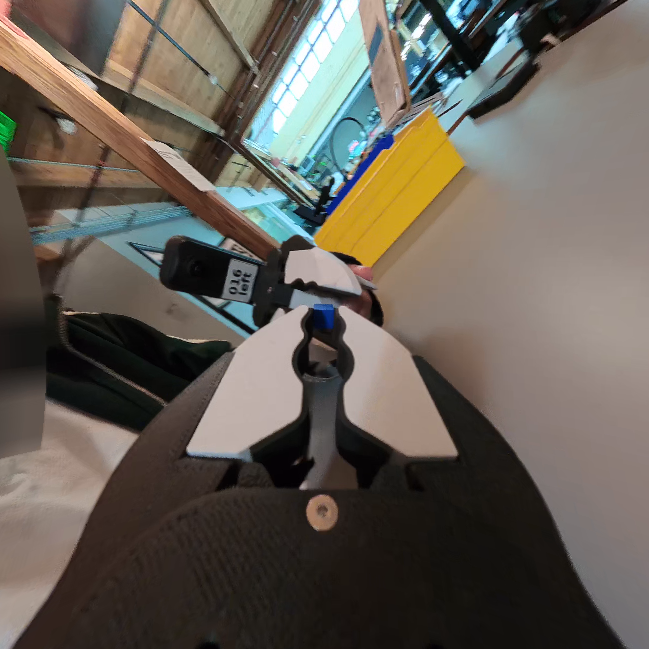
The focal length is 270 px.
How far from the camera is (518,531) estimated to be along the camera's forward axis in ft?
0.171

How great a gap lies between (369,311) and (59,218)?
4.825 m

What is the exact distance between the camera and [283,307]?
9.18 inches

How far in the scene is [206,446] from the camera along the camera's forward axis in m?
0.065

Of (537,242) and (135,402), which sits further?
(135,402)

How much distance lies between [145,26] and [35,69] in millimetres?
2268

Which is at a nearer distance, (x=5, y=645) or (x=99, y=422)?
(x=5, y=645)

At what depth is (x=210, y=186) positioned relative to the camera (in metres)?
1.881

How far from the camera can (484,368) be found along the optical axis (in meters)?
0.176

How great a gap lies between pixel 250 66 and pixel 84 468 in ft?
20.787

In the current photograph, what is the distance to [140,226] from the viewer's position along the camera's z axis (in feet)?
14.510

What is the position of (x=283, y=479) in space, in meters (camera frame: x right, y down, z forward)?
(-0.040, 0.148, 0.261)

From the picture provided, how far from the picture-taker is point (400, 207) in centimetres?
44.9

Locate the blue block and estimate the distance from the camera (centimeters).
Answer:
(323, 316), 13.2 centimeters

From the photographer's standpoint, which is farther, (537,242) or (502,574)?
(537,242)

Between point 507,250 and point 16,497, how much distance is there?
44.6 centimetres

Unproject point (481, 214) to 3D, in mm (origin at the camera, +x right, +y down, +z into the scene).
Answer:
(172, -120, 298)

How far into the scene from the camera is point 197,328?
13.450 ft
